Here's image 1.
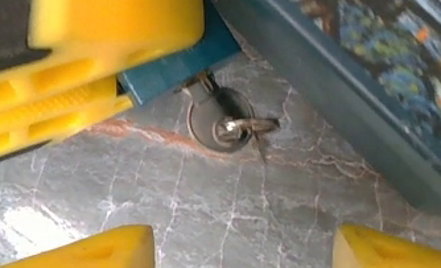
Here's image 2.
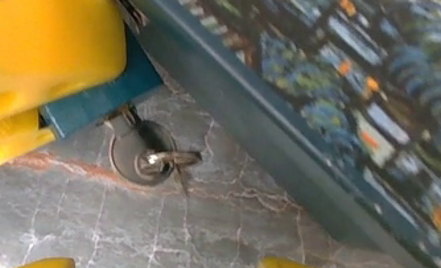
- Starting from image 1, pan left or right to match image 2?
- right
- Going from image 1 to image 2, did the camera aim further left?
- no
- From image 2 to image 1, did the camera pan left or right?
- left
